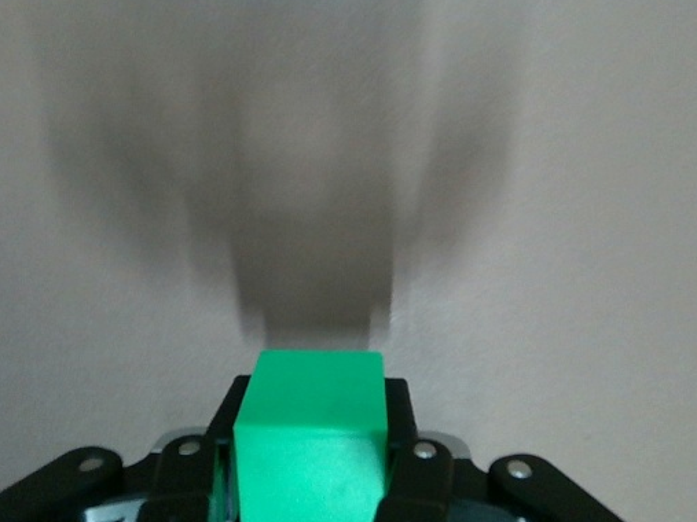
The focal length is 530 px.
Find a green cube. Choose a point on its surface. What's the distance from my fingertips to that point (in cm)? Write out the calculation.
Where the fingertips would meet: pixel (320, 431), depth ≈ 16.4 cm
Green cube: pixel (311, 463), depth ≈ 11.4 cm
Ahead = object depth − fingertip depth = 11.4 − 16.4 = -5.0 cm
Right of the fingertips ≈ 0.1 cm
Down from the fingertips ≈ -1.2 cm
Straight-line distance = √(ahead² + right² + down²) = √((-5.0)² + 0.1² + (-1.2)²) = 5.1 cm
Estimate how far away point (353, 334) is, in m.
0.196
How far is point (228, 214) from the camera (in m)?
0.182
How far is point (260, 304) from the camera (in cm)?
19.2
